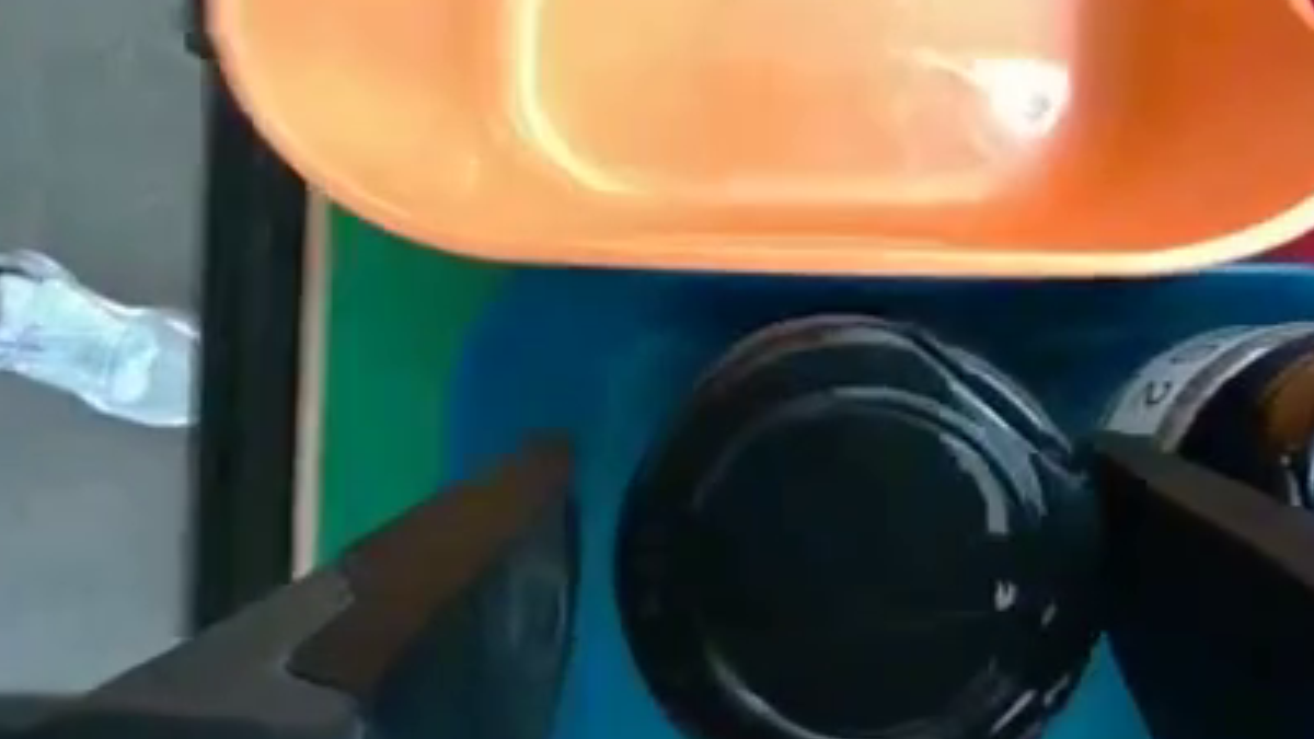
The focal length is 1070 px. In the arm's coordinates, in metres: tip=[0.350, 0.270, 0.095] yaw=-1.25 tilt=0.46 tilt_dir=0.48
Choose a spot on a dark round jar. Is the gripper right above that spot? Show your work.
Dark round jar: pixel (859, 566)
Going straight down, the gripper lands at: (842, 471)
Error right in the picture ≈ 0.001 m
Error up in the picture ≈ -0.007 m
Picture right, in the arm's axes = (cos(yaw), sin(yaw)) = (cos(-1.25), sin(-1.25)) = (0.315, -0.949)
Picture up, in the arm's axes = (-sin(yaw), cos(yaw)) = (0.949, 0.315)
Move = error right × picture right + error up × picture up = 0.001 × (0.315, -0.949) + (-0.007) × (0.949, 0.315) = (-0.006, -0.003) m
Target = tip + move = (0.350, 0.270) + (-0.006, -0.003) = (0.344, 0.267) m
Distance to move = √((-0.006)² + (-0.003)²) = 0.007 m
Lined up (within 0.02 m)? 0.007 < 0.02, so yes
